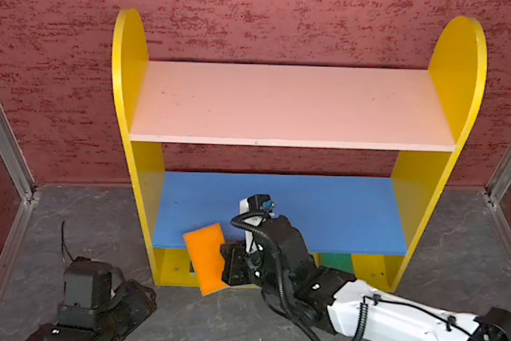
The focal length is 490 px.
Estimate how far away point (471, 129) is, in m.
0.709
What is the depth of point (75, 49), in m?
0.980
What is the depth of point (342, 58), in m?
0.990
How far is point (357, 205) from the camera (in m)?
1.006
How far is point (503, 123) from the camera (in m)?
1.133
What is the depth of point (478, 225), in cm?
118.9
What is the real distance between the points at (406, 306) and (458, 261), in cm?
60.7
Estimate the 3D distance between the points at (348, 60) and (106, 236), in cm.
65.6
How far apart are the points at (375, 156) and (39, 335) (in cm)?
89.0
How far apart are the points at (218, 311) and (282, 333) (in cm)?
13.9
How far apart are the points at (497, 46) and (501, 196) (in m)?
0.429
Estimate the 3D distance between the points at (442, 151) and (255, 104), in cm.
30.3
